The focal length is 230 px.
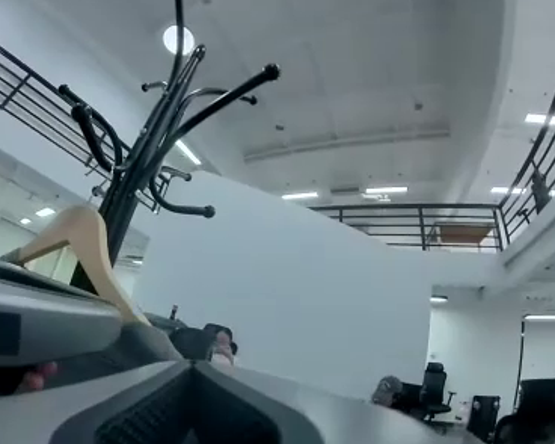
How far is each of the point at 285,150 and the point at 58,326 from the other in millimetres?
6436

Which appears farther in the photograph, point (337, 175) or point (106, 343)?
point (337, 175)

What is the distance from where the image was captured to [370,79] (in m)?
4.249

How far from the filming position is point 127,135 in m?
3.684

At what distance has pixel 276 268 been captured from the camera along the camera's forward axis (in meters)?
2.514

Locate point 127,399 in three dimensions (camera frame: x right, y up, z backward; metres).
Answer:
(-0.046, -0.059, -0.050)

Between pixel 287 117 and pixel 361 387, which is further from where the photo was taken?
pixel 287 117

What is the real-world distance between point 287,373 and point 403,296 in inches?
51.23

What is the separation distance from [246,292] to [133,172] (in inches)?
91.42

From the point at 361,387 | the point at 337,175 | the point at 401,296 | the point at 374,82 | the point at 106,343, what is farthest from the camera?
the point at 337,175

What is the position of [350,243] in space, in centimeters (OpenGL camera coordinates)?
(78.0, -22.0, -249.9)

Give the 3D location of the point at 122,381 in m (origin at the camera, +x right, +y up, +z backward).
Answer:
(-0.053, -0.059, -0.058)

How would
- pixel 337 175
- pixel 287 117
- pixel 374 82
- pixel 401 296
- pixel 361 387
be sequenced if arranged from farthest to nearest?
pixel 337 175 > pixel 287 117 > pixel 374 82 > pixel 401 296 > pixel 361 387

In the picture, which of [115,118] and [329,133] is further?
[329,133]

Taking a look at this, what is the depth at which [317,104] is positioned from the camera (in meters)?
4.951

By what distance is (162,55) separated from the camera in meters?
3.373

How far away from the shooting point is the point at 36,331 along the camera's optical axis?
0.158 ft

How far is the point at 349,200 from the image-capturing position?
21.336 ft

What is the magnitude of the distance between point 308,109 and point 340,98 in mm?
714

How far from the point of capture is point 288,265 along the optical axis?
2.498 metres

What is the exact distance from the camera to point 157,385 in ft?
0.212

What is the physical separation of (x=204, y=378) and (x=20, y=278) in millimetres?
119

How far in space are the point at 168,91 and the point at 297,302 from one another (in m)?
2.204
